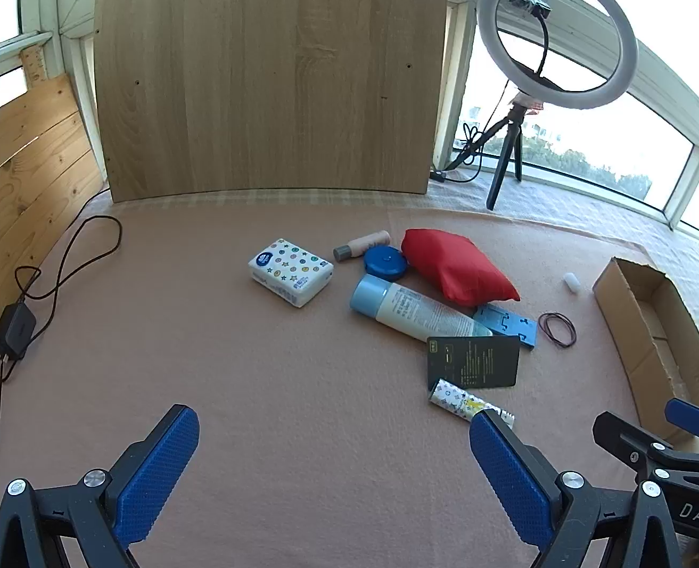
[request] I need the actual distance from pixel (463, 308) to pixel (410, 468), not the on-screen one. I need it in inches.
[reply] It's about 7.2 in.
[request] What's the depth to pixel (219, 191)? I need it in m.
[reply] Pixel (219, 191) sits about 0.481 m away.
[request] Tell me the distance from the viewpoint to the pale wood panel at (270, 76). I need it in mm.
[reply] Its depth is about 387 mm.
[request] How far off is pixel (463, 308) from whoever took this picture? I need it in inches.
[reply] It's about 13.4 in away.
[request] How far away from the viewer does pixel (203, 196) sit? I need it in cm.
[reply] 47.1 cm from the camera.
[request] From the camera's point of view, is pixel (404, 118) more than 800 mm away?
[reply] no
